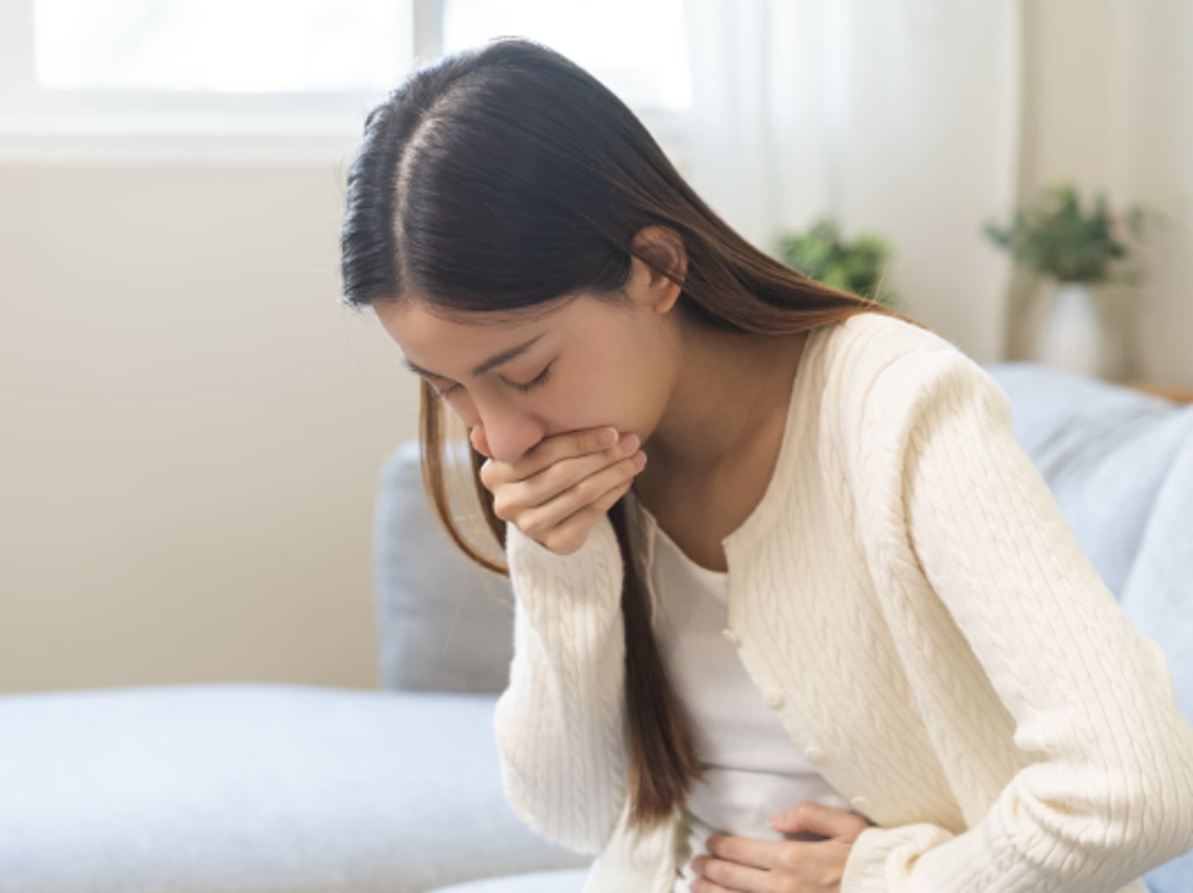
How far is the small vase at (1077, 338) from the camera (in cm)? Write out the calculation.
Edges: (1082, 283), (1082, 376)
Actual size ≈ 16.0 cm
Size in the image = 376 - 283 = 93 px
Focal length ≈ 1460 px
Distance from the camera = focal length × actual size / size in the image = 1460 × 16.0 / 93 = 251.2 cm
